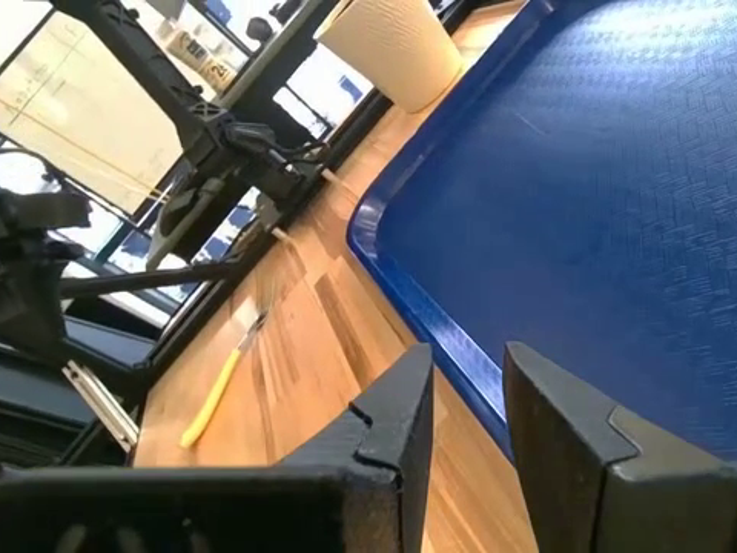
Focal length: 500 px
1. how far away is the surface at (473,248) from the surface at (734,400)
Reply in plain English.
The surface at (734,400) and the surface at (473,248) are 20.1 centimetres apart.
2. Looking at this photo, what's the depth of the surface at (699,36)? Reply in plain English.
The surface at (699,36) sits 29.3 centimetres from the camera.
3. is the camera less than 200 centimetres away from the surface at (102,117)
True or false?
false
